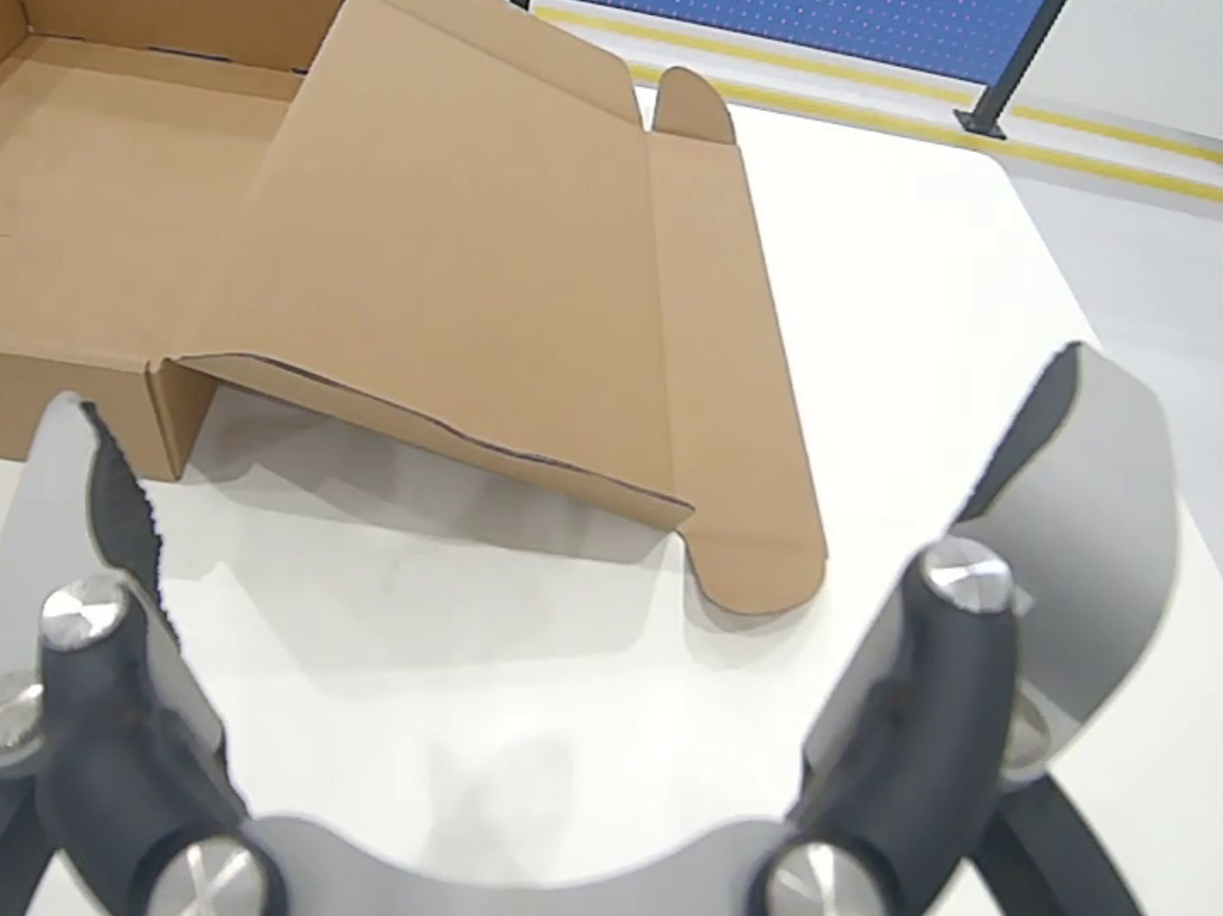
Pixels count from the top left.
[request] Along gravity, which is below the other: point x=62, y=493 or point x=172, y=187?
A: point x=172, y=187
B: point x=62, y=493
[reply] A
